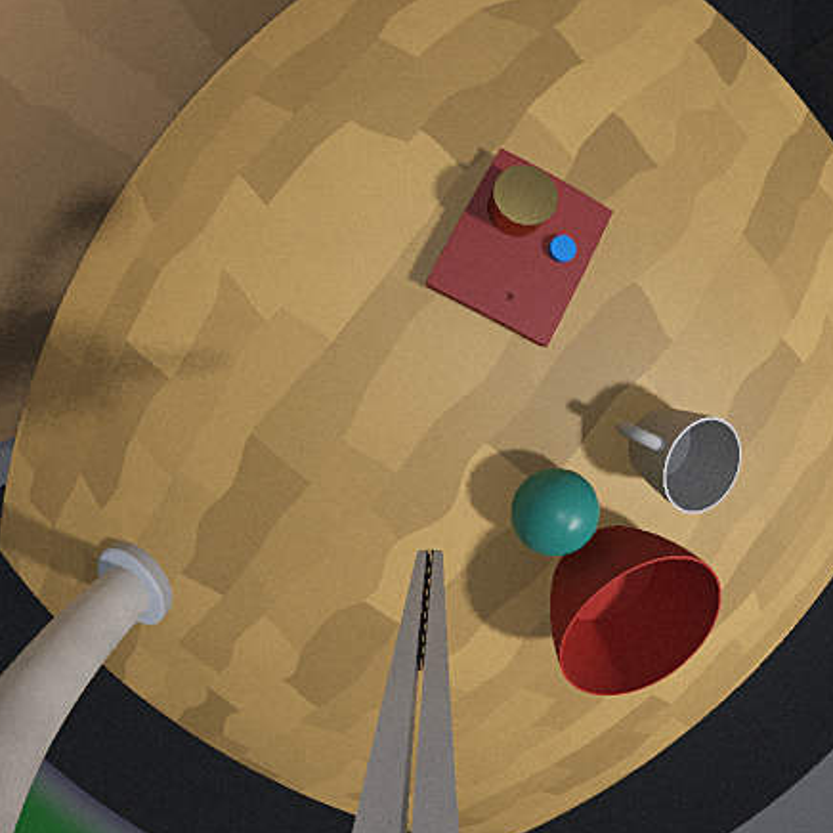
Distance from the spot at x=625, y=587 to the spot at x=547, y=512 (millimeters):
159
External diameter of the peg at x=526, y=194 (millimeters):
41
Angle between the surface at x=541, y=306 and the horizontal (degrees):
0
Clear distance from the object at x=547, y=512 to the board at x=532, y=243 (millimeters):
85
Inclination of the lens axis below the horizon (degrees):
79
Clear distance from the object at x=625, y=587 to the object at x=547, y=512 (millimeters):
11
